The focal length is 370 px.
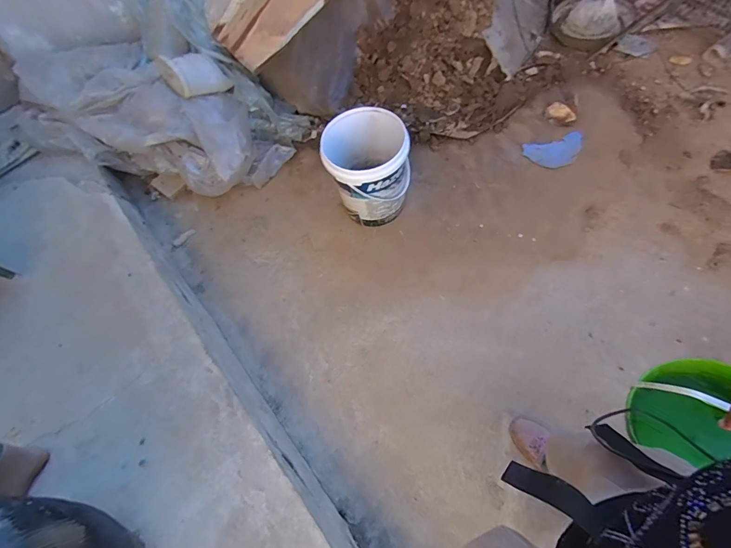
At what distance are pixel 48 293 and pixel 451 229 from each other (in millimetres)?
1557

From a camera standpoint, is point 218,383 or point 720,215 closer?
point 218,383

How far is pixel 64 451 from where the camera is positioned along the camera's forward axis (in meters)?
1.084

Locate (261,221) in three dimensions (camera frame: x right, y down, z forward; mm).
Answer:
(-479, -242, 1710)

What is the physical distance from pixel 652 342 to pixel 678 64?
142.8 cm

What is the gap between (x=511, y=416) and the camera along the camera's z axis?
1.198 meters

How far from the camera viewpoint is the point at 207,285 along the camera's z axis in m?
1.550

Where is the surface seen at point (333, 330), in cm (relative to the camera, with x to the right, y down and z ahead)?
(-12.3, 21.4, 141.2)

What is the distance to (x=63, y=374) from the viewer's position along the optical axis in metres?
1.234

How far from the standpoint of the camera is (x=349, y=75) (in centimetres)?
184.0

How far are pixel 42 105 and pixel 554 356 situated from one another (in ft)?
7.486

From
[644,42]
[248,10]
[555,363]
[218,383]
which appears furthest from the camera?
[644,42]

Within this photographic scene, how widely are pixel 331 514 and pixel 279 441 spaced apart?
0.255m

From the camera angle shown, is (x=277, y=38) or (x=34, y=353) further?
(x=277, y=38)

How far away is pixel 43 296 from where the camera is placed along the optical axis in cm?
136.7

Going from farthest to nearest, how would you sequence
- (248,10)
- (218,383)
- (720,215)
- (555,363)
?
(248,10), (720,215), (555,363), (218,383)

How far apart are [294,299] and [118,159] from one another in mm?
1071

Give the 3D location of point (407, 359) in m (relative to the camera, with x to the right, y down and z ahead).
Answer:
(0.149, 0.304, 1.318)

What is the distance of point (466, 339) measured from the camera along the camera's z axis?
1.329m

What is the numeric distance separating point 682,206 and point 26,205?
2.655 m

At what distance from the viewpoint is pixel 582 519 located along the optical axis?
389 millimetres

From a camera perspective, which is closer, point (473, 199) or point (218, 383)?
point (218, 383)

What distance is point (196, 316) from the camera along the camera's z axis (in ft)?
4.356
